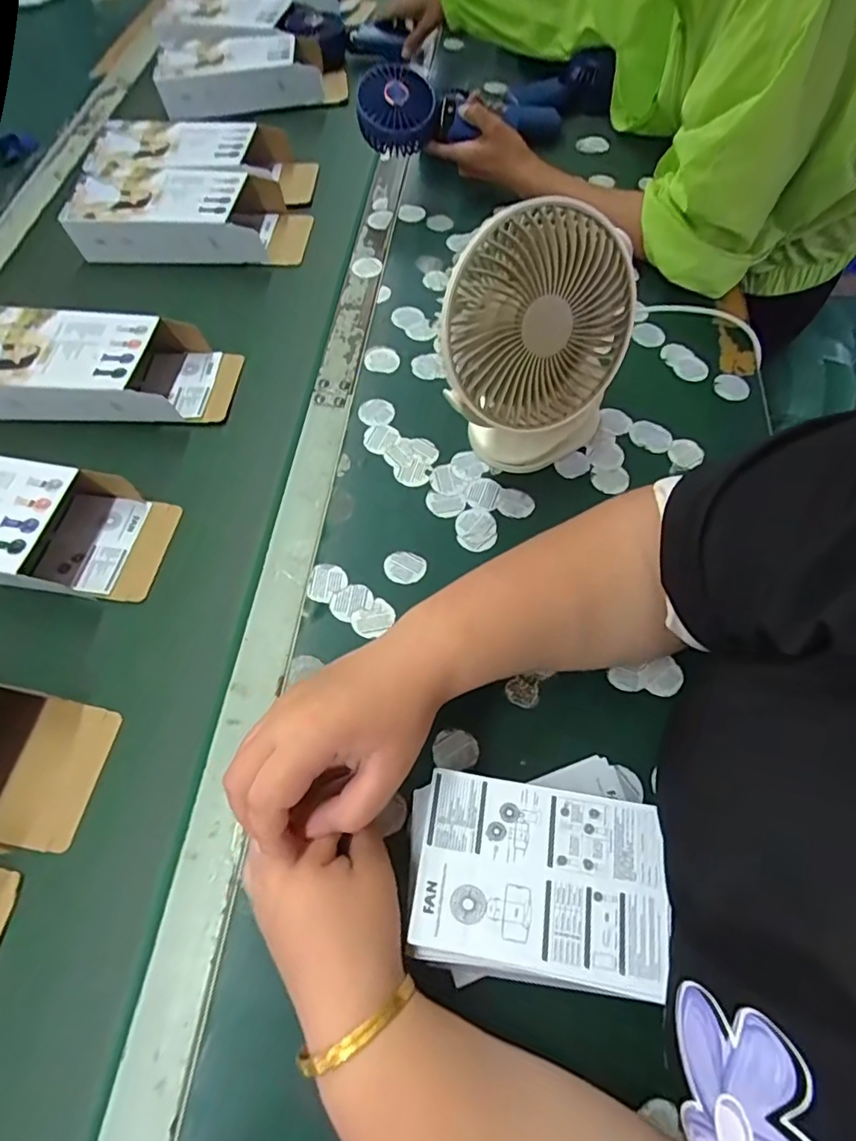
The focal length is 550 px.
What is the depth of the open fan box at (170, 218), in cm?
60.7
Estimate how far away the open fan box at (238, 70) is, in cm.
72.2
